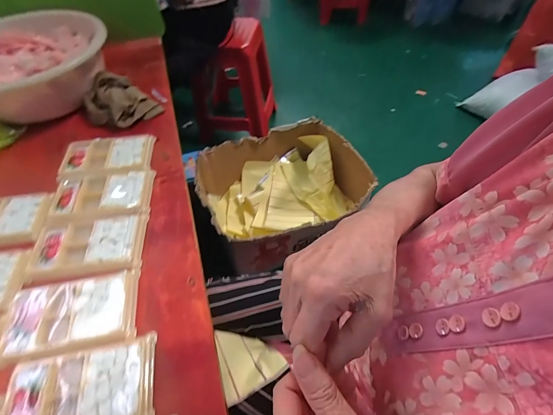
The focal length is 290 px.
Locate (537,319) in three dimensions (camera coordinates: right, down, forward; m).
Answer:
(0.163, 0.070, 0.182)

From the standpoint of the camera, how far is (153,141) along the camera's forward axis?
482 mm

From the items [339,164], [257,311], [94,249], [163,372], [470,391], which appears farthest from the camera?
[339,164]

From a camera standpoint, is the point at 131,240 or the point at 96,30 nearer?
the point at 131,240

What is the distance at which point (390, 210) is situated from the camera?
0.898 ft

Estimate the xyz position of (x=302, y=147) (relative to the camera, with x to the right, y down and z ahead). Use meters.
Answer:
(0.103, -0.241, 1.170)

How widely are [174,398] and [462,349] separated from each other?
25.8 centimetres

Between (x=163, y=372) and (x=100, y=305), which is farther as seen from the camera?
(x=100, y=305)

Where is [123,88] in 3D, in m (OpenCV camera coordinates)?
(-0.264, -0.205, 0.505)

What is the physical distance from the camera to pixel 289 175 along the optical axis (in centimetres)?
119.3

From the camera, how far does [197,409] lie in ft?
0.905

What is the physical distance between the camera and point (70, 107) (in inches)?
19.49

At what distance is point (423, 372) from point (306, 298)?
125 mm

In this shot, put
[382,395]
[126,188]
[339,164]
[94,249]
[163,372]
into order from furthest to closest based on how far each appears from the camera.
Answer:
1. [339,164]
2. [126,188]
3. [94,249]
4. [163,372]
5. [382,395]

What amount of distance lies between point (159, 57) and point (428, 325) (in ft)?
2.398

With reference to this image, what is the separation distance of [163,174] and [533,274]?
0.443 metres

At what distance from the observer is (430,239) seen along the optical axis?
0.285 meters

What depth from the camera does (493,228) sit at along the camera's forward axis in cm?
23.2

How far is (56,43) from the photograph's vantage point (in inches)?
23.23

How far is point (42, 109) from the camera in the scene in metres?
0.480

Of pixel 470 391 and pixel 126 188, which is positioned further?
pixel 126 188

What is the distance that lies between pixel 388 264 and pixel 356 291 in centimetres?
3.6

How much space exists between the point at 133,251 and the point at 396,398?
322 millimetres
